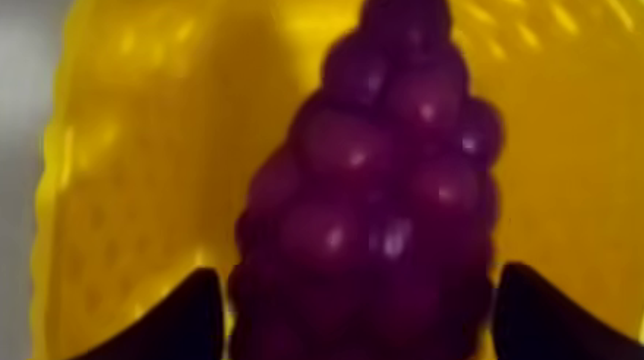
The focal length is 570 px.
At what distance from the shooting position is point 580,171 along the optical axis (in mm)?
196

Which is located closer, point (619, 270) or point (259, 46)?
point (619, 270)

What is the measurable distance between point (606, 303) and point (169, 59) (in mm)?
184

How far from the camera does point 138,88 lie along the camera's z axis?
0.633 ft

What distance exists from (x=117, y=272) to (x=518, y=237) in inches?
6.28

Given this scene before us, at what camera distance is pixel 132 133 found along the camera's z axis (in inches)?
7.64

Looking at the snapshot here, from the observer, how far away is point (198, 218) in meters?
0.247

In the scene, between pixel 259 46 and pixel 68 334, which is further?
pixel 259 46

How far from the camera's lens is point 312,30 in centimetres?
25.5

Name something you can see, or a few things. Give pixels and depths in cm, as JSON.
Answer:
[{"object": "yellow basket", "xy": [132, 125], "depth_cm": 19.3}]

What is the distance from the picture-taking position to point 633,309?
0.160m

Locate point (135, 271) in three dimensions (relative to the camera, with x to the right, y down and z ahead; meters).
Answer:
(-0.070, 0.034, 0.202)

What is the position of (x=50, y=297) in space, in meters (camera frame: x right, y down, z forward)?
(-0.080, 0.035, 0.150)

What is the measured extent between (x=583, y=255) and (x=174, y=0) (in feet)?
0.576

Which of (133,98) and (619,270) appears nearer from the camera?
(619,270)

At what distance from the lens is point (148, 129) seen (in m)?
0.205

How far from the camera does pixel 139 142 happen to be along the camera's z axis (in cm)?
20.0

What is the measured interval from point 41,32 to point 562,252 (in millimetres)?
262
